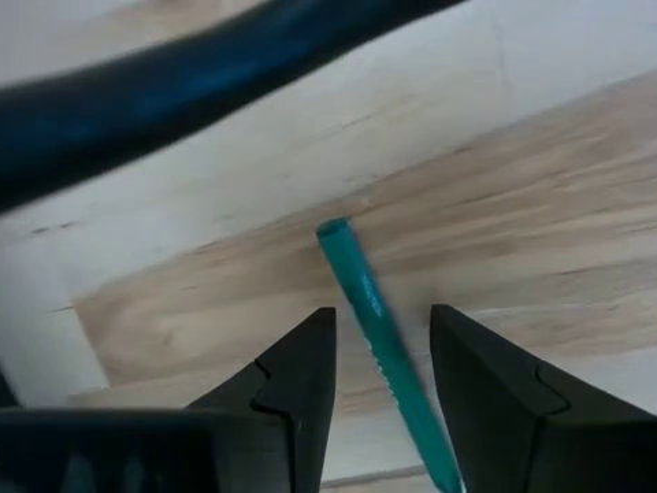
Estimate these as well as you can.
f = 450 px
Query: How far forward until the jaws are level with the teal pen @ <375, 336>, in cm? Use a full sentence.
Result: The remaining forward travel before the fingers are even with the teal pen @ <375, 336> is 0.6 centimetres.
